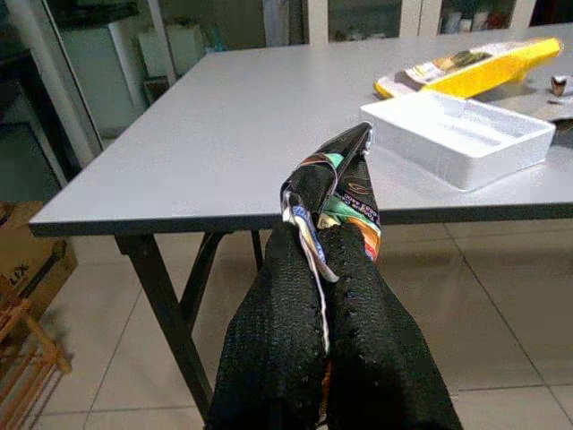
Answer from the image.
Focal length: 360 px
Query: Compared with pixel <474, 196>, is pixel <357, 33> closer to the camera? True or false?
Result: False.
Query: Point to a flimsy wrapper. Write "unknown" for anything that's not in the picture.
Result: <344, 193>
Query: Along the viewing direction, how far away is pixel <317, 42>?
Result: Depth: 1203 mm.
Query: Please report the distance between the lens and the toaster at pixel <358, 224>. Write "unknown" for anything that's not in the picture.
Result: unknown
